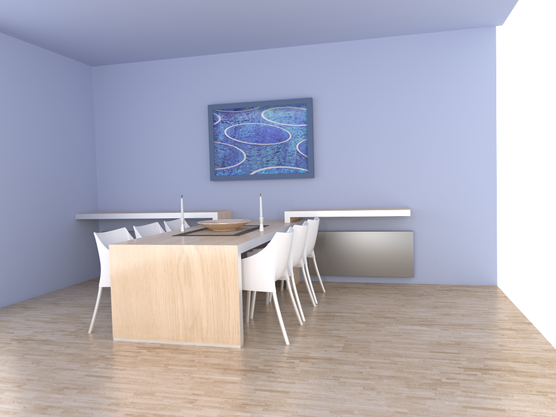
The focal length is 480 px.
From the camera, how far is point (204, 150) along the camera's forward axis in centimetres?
583

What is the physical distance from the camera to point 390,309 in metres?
4.24

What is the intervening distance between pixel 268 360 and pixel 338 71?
3470mm

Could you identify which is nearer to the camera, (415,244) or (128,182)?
(415,244)

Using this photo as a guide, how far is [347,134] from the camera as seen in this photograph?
17.7 feet

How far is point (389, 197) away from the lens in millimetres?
5316

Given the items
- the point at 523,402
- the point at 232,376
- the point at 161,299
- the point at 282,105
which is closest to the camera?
the point at 523,402

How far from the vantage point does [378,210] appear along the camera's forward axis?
16.1ft

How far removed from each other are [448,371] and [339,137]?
3142mm

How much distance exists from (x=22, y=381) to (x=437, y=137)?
4345mm

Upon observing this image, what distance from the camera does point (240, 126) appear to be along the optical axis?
222 inches

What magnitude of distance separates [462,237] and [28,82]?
4895 mm

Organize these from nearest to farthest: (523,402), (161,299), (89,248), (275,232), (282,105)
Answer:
(523,402)
(161,299)
(275,232)
(282,105)
(89,248)

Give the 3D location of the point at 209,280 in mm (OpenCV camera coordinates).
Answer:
(-481, 508, 3371)

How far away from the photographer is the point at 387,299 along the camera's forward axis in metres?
4.60

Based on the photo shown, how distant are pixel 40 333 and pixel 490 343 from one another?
3368mm

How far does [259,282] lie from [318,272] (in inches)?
65.1

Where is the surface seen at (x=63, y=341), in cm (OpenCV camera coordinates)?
(-161, 99, 360)

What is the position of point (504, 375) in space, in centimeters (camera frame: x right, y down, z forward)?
(130, 96, 276)

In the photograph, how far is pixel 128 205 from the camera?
6.13m

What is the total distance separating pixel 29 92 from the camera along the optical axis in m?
5.10

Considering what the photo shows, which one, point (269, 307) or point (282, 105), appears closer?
point (269, 307)

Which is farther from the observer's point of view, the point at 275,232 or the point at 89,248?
the point at 89,248
